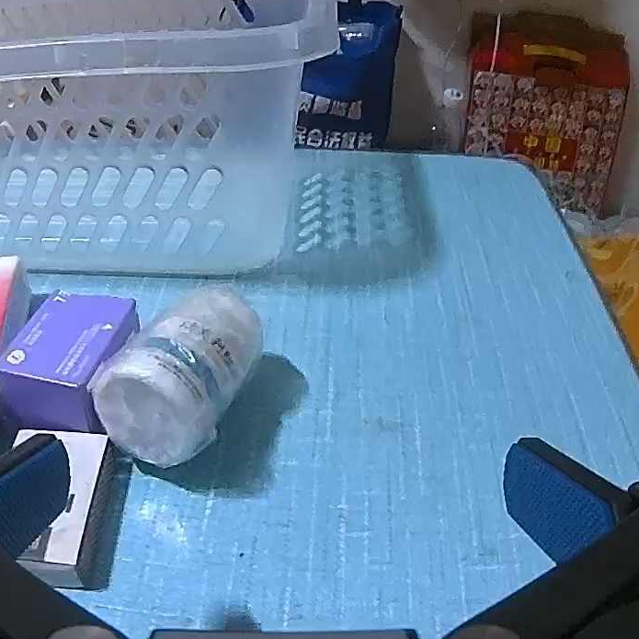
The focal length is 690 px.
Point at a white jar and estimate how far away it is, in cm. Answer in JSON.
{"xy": [178, 388], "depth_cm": 21.2}
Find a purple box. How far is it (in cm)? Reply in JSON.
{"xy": [68, 351], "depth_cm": 23.5}
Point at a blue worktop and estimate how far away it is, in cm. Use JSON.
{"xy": [436, 310], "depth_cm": 32.0}
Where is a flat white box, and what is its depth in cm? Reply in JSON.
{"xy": [86, 517], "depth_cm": 20.3}
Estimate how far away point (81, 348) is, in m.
0.237
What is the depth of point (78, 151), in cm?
29.8
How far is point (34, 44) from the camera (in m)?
0.258
